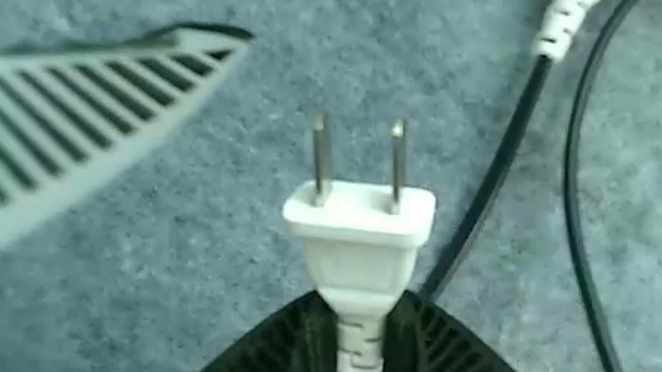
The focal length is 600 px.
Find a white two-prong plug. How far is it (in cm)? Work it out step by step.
Position in the image: (363, 233)
Opposite edges: (283, 217), (413, 263)
Size in pixels = √((413 - 283)² + (263 - 217)²) = 138 px
Physical size ≈ 2.3 cm
Depth = focal length × physical size / size in pixels = 600 × 2.3 / 138 = 10.0 cm
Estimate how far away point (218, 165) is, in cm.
15.7
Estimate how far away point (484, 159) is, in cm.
16.1
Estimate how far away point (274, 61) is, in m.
0.156
